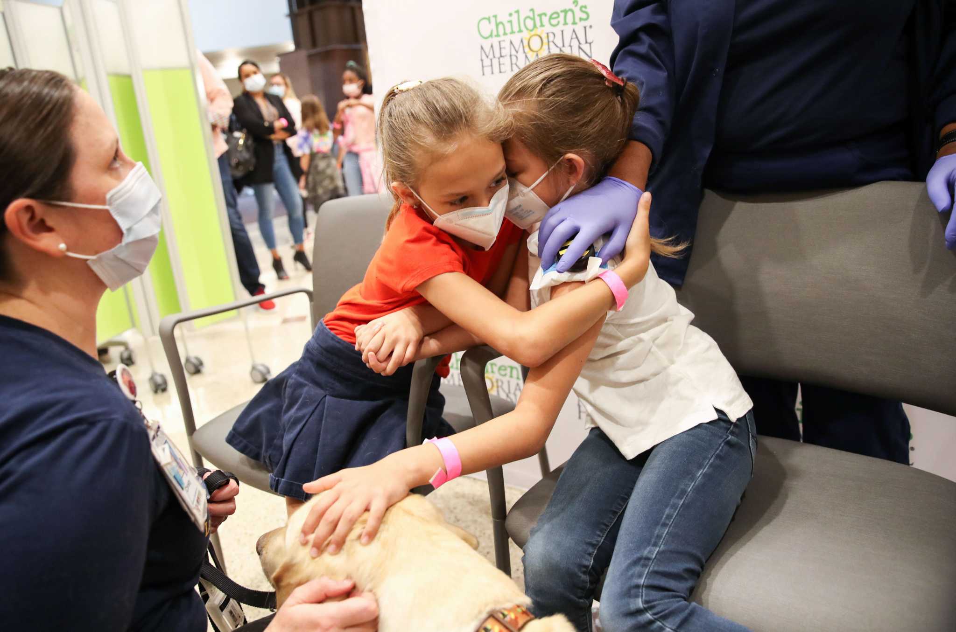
1. camera to the purple nitrile glove near (589, 222) distance pls
Answer in millimeters. Just the number.
1094
2. camera to the white surgical mask near (133, 226) distance pls
Answer in millimeters. Just the number.
928
3. camera to the point at (953, 49) distance pls
Answer in millimeters. Just the number.
1160
4. camera to the point at (872, 438) distance pls
Answer in millimeters. Just the number.
1353
